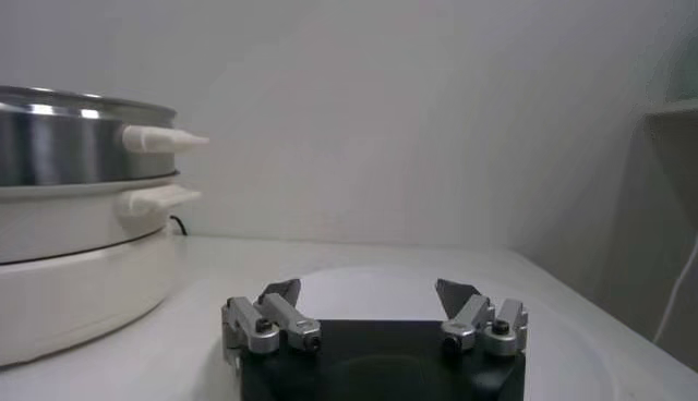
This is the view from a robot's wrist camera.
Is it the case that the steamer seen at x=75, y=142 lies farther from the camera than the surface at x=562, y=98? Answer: no
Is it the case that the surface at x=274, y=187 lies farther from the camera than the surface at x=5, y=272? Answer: yes
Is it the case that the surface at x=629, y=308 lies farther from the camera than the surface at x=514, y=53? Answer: yes
